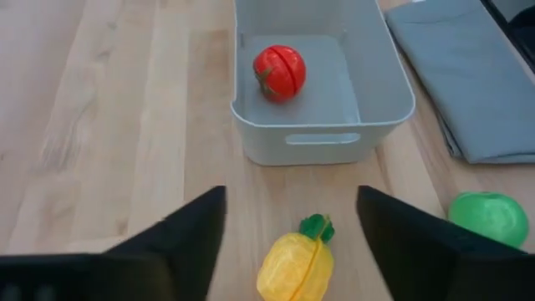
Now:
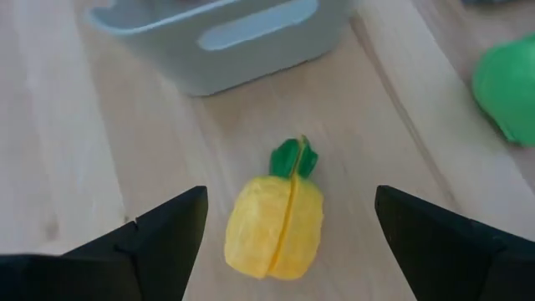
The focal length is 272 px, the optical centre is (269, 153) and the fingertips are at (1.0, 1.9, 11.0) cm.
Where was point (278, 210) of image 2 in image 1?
[305, 259]
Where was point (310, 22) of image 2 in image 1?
[352, 144]
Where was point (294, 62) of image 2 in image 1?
[332, 162]
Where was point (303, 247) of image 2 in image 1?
[315, 291]
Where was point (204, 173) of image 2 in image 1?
[248, 218]
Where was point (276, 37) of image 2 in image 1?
[329, 146]
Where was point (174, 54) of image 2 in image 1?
[266, 140]
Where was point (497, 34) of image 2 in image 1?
[470, 183]
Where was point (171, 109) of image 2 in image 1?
[235, 166]
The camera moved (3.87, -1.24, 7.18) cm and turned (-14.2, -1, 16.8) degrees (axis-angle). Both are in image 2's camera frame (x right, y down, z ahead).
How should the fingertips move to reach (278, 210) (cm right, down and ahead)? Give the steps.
In image 1: (305, 259)
Lens distortion: small
Corrected for the turn = (305, 259) rotated by (14.2, 1, -16.8) degrees = (326, 173)
Shift in x = 326 - 278 = 48 px
Pixels from centre = 326 - 269 = 57 px
Depth = (focal length * move right - pixels from centre * move ahead) / shift = (272 * 3.87 - 57 * 7.18) / 48 = (1052.64 - 409.26) / 48 = 643.38 / 48 = 13.4 cm
Right of the camera = (x - centre x) * depth / focal length = (278 - 269) * 13.4 / 272 = 0.4 cm
Down from the camera = (y - centre y) * depth / focal length = (210 - 153) * 13.4 / 272 = 2.8 cm
From the fingertips = (right, down, depth) - fingertips = (0.4, 2.8, 13.4) - (1.0, 1.9, 11.0) = (-0.6, 0.9, 2.4) cm
Is that point where the fingertips would close? no
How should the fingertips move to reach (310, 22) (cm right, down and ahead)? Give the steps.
In image 1: (352, 144)
Lens distortion: small
Corrected for the turn = (352, 144) rotated by (14.2, 1, -16.8) degrees = (345, 49)
Shift in x = 345 - 310 = 35 px
Pixels from centre = 345 - 269 = 76 px
Depth = (focal length * move right - pixels from centre * move ahead) / shift = (272 * 3.87 - 76 * 7.18) / 35 = (1052.64 - 545.68) / 35 = 506.96 / 35 = 14.5 cm
Right of the camera = (x - centre x) * depth / focal length = (310 - 269) * 14.5 / 272 = 2.2 cm
Down from the camera = (y - centre y) * depth / focal length = (22 - 153) * 14.5 / 272 = -7.0 cm
From the fingertips = (right, down, depth) - fingertips = (2.2, -7.0, 14.5) - (1.0, 1.9, 11.0) = (1.2, -8.9, 3.5) cm
Is that point where the fingertips would close? no
